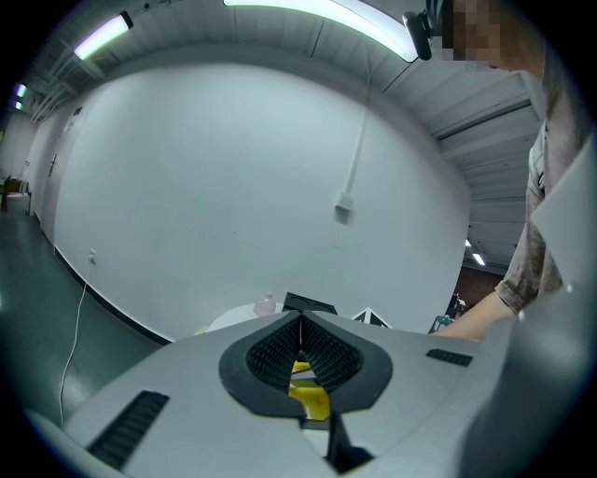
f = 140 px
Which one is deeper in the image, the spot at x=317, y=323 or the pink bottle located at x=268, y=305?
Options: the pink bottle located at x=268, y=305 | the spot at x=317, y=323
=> the pink bottle located at x=268, y=305
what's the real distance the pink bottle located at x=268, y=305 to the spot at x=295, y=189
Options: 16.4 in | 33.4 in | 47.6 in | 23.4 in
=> 23.4 in
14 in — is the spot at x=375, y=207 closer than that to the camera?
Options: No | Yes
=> No
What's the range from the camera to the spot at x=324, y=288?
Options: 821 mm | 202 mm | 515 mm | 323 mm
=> 821 mm
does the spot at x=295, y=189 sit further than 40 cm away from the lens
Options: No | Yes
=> Yes
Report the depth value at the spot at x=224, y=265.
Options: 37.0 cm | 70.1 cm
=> 70.1 cm
